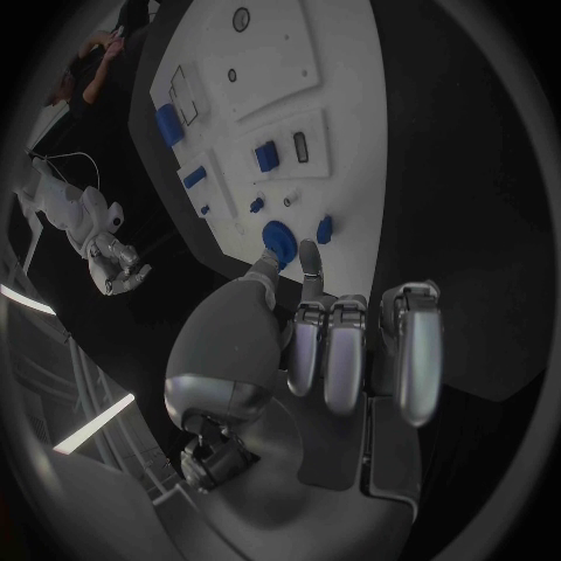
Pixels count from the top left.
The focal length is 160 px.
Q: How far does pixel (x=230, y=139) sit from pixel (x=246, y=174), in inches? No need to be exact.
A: 2 in
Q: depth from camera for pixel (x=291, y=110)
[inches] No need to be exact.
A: 5 in
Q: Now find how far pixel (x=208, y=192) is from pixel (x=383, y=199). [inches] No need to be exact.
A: 11 in
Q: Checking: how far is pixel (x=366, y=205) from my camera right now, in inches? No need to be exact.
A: 5 in
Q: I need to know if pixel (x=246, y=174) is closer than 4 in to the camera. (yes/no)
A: no
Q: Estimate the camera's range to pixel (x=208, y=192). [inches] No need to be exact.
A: 10 in
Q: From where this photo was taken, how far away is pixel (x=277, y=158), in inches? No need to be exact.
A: 6 in
